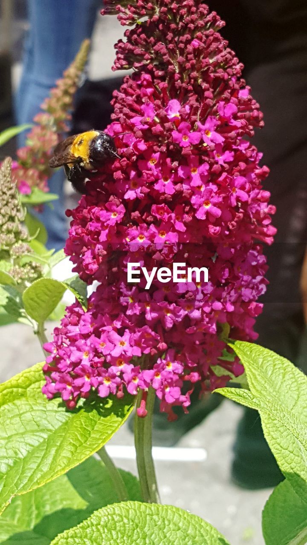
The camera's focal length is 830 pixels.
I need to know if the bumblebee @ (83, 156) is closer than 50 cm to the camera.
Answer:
yes
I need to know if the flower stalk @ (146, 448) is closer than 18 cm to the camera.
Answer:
no
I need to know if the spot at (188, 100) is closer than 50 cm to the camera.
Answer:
yes
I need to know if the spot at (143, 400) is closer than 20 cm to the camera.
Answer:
no
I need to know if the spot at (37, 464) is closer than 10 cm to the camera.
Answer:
no
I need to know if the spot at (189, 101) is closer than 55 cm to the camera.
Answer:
yes
